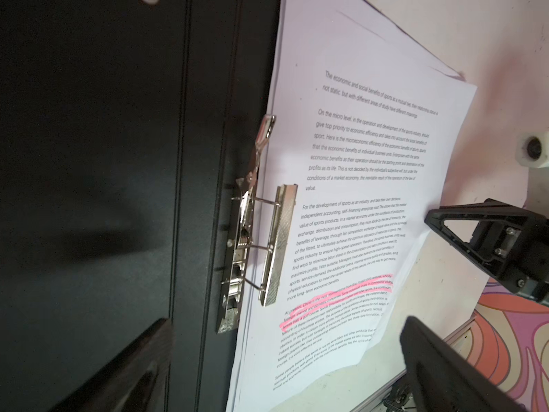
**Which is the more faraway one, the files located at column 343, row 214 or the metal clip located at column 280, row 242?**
The files is farther.

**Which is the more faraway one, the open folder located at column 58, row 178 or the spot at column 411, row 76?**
The spot at column 411, row 76 is farther.

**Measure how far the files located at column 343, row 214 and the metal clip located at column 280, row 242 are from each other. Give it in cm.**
About 8 cm, straight-line.

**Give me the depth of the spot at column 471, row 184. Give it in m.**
Around 0.31 m.

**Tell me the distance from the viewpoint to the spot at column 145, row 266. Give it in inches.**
It's roughly 5 in from the lens.

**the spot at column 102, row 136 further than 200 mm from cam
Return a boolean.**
False

